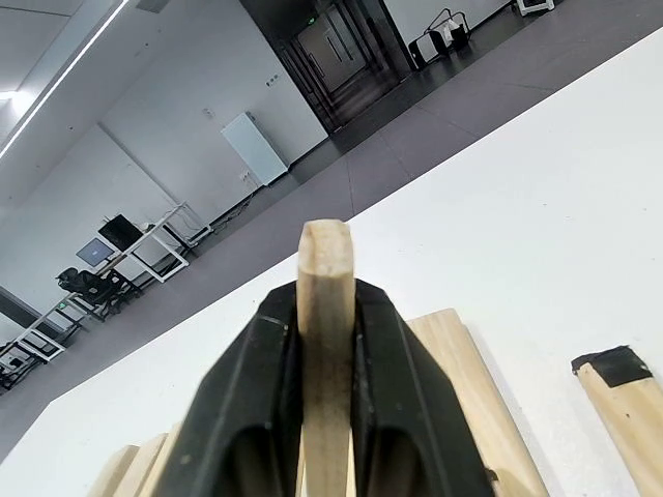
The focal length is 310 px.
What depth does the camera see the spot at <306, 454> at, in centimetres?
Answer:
around 8.1 cm
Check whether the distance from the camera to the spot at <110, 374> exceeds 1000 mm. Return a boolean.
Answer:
false
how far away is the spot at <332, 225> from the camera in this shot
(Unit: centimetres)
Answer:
around 7.8 cm
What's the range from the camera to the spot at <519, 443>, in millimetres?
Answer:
around 133 mm
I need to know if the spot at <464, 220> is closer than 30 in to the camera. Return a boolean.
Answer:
true
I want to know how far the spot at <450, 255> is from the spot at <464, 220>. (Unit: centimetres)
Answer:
around 4.6 cm
